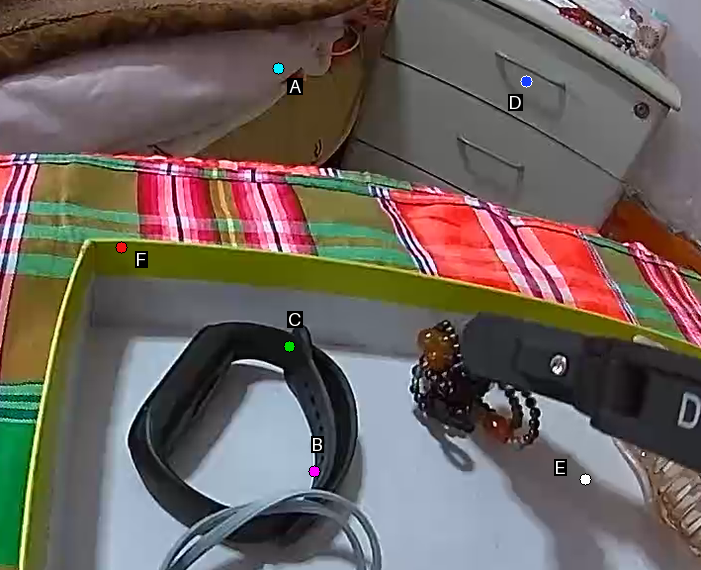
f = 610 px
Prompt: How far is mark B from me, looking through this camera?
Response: 6 inches

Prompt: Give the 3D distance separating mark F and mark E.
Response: 7 inches

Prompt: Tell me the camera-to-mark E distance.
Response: 8 inches

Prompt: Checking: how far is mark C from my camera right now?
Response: 7 inches

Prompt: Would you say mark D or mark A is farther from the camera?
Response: Mark D

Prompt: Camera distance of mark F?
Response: 6 inches

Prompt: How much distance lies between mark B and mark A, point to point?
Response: 21 inches

